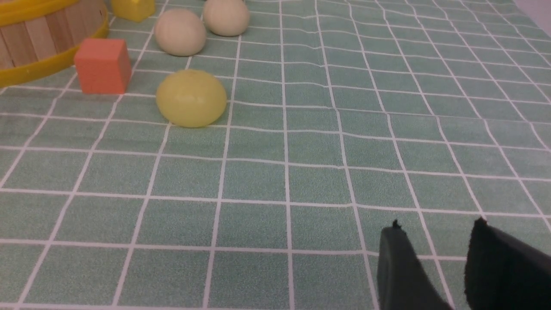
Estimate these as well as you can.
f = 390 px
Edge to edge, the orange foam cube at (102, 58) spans 0.047 m.
